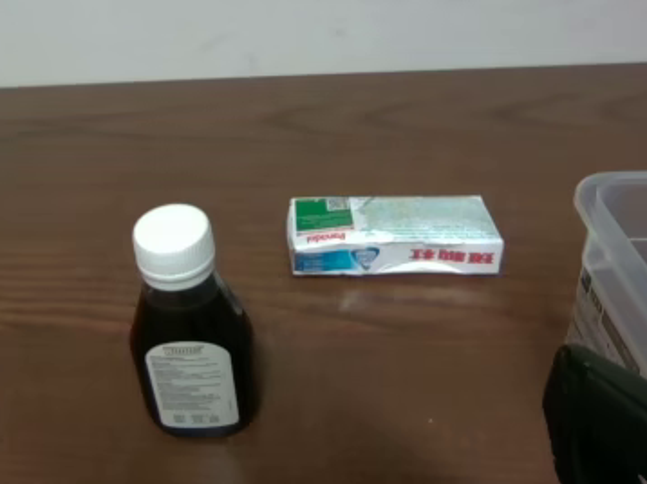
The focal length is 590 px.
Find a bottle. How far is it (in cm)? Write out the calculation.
Position in the image: (190, 335)
Opposite edges: (133, 324), (246, 317)
Size in the image = √((246 − 133)² + (324 − 317)²) = 113 px
Physical size ≈ 4.7 cm
Depth = focal length × physical size / size in the image = 590 × 4.7 / 113 = 24.5 cm
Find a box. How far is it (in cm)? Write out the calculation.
Position in the image: (355, 235)
Opposite edges: (288, 235), (499, 235)
Size in the image = 499 − 288 = 211 px
Physical size ≈ 11.9 cm
Depth = focal length × physical size / size in the image = 590 × 11.9 / 211 = 33.3 cm
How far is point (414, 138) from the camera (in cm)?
48.1
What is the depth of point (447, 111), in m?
0.516
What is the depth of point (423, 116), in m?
0.510
